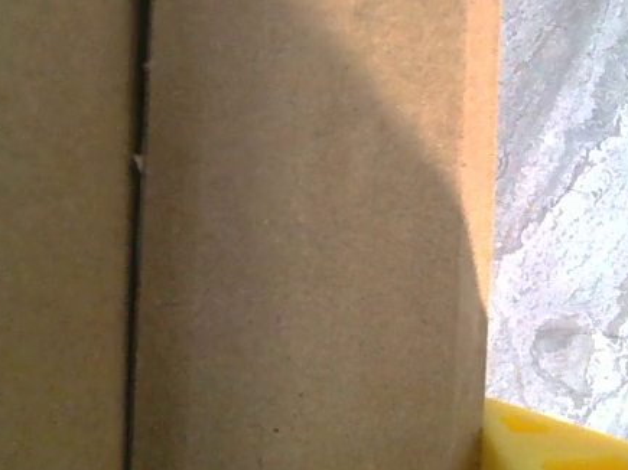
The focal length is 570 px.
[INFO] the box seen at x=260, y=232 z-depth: 7 centimetres
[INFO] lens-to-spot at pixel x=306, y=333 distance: 7 centimetres
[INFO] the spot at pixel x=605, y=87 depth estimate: 26 centimetres
